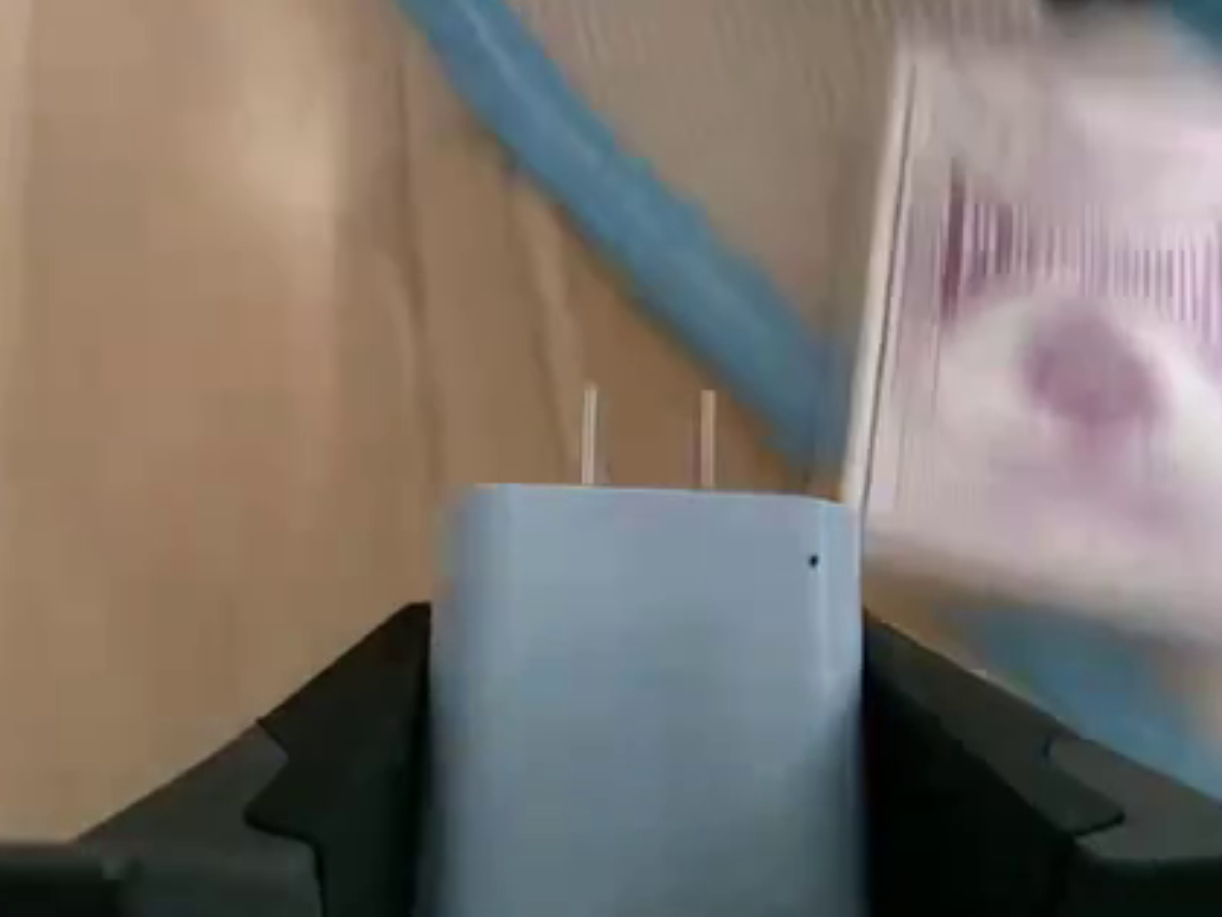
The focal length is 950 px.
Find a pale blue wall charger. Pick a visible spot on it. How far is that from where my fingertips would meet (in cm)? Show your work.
Where the fingertips would meet: pixel (655, 659), depth ~ 10.9 cm
Pale blue wall charger: pixel (641, 735), depth ~ 8.1 cm
Ahead = object depth - fingertip depth = 8.1 - 10.9 = -2.8 cm
Right of the fingertips ~ -0.4 cm
Down from the fingertips ~ 0.2 cm
Straight-line distance = sqrt(ahead**2 + right**2 + down**2) = sqrt((-2.8)**2 + (-0.4)**2 + 0.2**2) = 2.8 cm
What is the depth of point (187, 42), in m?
0.18
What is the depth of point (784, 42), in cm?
18.6
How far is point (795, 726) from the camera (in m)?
0.08
